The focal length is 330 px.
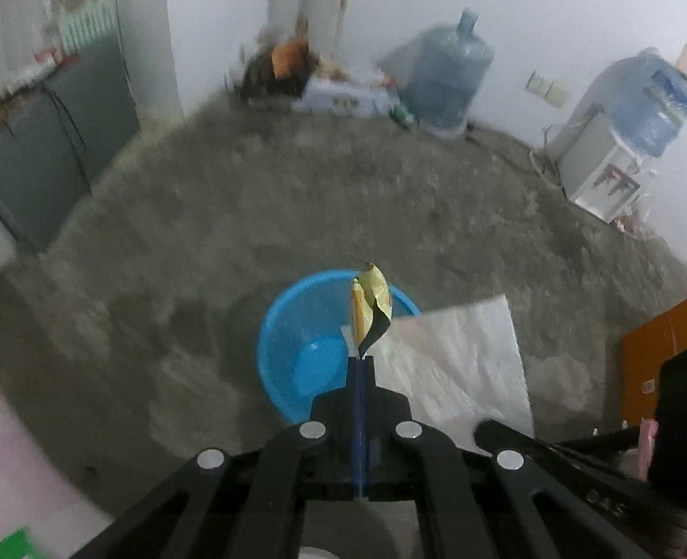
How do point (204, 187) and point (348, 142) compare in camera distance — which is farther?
point (348, 142)

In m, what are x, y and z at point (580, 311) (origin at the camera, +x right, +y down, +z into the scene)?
(0.719, 0.093, 0.794)

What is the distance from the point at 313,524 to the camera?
48.3 centimetres

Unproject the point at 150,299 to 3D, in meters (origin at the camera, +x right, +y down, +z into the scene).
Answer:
(-0.445, 0.042, 0.649)

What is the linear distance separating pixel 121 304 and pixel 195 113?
2.429 feet

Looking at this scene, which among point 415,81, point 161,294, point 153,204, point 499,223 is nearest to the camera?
point 161,294

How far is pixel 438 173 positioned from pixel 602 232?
76.5 centimetres

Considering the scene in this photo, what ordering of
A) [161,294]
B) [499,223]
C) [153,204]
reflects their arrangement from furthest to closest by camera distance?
[499,223] > [153,204] > [161,294]

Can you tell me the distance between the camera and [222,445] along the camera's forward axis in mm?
534

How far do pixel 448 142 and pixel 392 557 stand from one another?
123.2 centimetres

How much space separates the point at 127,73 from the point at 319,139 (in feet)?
2.471

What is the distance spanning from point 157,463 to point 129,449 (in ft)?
0.237

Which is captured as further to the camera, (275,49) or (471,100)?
(471,100)

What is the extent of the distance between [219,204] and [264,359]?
531 mm

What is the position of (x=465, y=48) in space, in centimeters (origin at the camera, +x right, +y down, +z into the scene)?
(37.7, -74.7, 79.2)

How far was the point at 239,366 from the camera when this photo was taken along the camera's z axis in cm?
61.3

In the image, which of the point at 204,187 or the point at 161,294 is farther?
the point at 204,187

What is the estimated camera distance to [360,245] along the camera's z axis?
30.90 inches

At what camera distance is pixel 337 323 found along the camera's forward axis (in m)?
0.610

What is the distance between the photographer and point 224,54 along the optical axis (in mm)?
970

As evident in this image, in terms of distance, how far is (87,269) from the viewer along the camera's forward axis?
0.655 metres

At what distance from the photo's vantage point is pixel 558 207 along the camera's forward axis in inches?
39.50

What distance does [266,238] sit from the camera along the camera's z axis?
0.761 meters
